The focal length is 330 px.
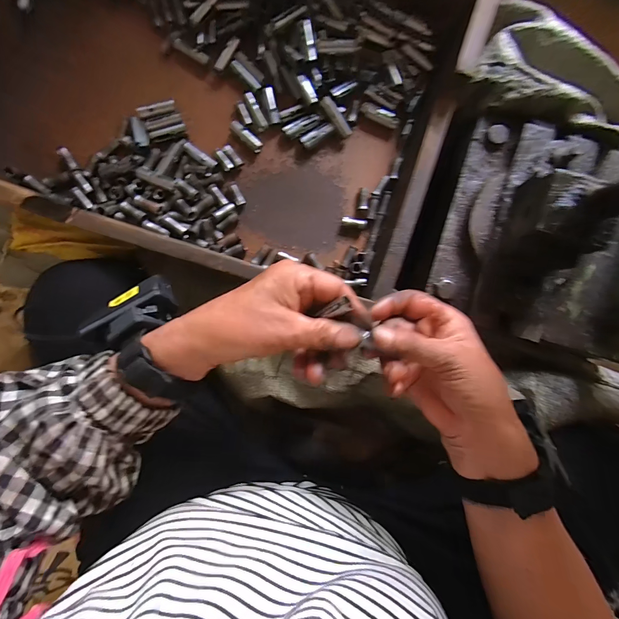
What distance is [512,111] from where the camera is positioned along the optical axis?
1.068 feet

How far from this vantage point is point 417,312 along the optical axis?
27.3 cm

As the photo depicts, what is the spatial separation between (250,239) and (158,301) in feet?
0.444

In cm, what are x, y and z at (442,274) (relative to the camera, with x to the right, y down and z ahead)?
(13.9, -3.7, 34.1)

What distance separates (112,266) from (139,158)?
115mm

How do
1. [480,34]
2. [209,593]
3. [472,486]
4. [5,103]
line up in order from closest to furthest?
[209,593] < [472,486] < [480,34] < [5,103]

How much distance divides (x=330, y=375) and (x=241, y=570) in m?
0.191

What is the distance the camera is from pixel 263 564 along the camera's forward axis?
241mm

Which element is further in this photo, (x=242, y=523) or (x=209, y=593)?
(x=242, y=523)

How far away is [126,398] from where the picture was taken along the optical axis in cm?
22.9

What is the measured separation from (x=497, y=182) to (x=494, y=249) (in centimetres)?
7.0

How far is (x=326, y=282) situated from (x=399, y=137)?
0.232 m

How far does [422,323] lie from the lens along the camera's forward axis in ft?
0.896

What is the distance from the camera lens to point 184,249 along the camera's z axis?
0.300m

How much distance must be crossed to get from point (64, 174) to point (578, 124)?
1.681ft

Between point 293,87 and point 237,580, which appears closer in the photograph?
point 237,580

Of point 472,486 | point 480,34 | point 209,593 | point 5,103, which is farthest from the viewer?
point 5,103

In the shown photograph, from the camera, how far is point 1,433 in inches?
8.60

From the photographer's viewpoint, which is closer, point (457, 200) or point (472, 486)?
point (472, 486)

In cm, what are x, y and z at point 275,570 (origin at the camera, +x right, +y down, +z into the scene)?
(-2.5, 19.1, 23.9)

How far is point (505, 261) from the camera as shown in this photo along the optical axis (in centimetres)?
31.0

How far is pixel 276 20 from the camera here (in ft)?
1.037

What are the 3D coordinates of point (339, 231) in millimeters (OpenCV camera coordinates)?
(34, -87, 364)
